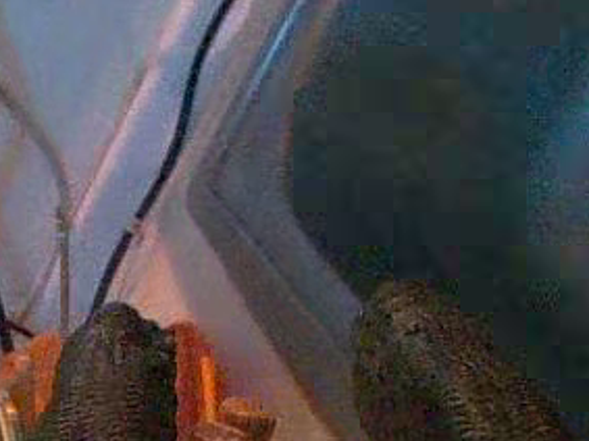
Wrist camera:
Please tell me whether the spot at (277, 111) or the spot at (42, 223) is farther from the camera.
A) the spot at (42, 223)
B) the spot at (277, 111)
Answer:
A
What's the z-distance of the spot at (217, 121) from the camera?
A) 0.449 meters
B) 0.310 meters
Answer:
A
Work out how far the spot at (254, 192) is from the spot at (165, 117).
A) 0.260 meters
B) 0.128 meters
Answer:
B
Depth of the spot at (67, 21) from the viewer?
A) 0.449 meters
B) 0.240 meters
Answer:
A
